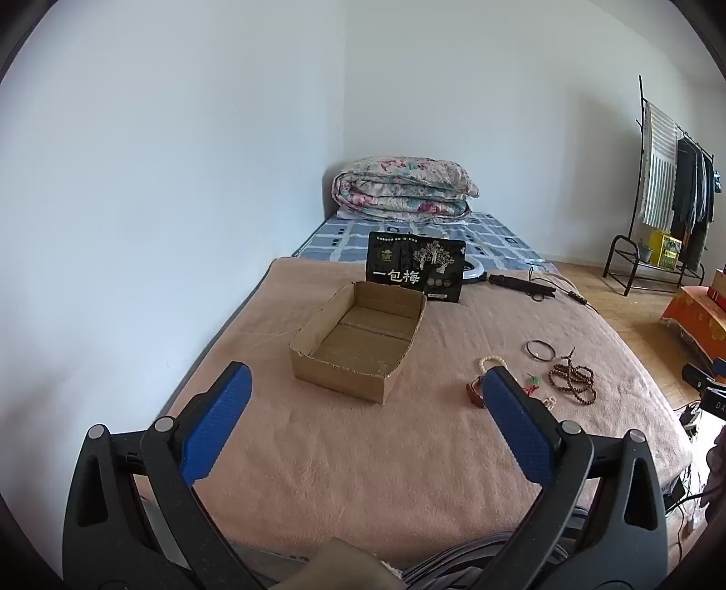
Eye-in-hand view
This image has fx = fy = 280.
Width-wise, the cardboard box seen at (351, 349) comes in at 19cm.
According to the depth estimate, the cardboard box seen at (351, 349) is 50cm from the camera.
